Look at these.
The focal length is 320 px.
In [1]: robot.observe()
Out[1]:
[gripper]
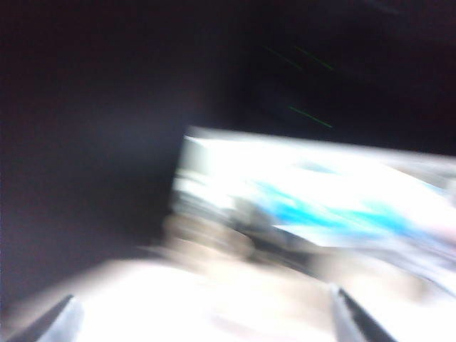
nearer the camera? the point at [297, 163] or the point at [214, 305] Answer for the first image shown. The point at [214, 305].
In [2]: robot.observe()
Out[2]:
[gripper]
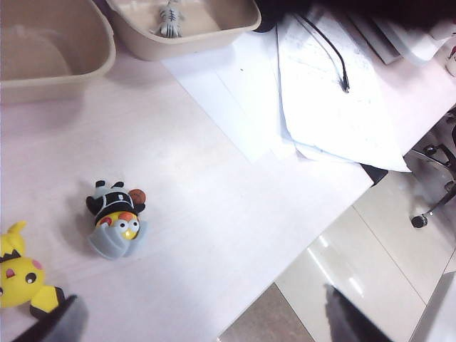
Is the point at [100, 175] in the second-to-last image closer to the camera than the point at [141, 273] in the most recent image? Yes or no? No.
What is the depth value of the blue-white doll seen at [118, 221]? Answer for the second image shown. 22.9 cm.
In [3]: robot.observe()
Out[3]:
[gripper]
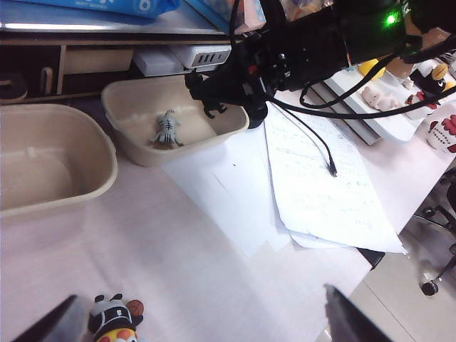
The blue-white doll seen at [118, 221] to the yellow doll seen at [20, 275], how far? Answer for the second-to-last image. 6.4 cm.
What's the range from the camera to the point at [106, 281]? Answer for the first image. 51.5 cm.
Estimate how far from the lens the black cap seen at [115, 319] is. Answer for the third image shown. 24.3 cm.
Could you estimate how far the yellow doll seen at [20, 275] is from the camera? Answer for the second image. 19.4 cm.
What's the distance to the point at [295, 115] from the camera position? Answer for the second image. 42.3 cm.
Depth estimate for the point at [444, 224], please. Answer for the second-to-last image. 177.4 cm.
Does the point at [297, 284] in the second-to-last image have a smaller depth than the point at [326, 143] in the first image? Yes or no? No.
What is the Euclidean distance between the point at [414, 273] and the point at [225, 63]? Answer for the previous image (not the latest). 150.7 cm.
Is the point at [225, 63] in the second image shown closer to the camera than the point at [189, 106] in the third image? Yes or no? Yes.
